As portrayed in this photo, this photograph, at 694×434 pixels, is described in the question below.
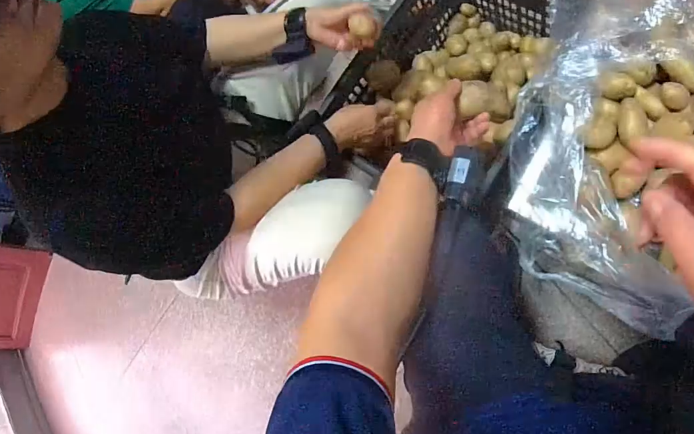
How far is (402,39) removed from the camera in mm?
807

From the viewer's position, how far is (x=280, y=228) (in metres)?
0.562

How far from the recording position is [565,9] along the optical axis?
51.9 centimetres

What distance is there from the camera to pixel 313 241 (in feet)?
1.737

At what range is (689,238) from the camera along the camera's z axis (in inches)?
6.70

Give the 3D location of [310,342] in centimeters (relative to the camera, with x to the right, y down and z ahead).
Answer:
(-3.5, 10.6, 34.4)

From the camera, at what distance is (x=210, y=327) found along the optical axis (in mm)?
1167

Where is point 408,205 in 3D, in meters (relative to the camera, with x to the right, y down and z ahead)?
(0.061, -0.012, 0.406)

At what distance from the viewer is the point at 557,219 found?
0.494 m

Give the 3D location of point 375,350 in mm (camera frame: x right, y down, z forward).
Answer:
(21, 112, 335)

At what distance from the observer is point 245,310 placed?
1.118 m

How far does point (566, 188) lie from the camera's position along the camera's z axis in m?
0.501
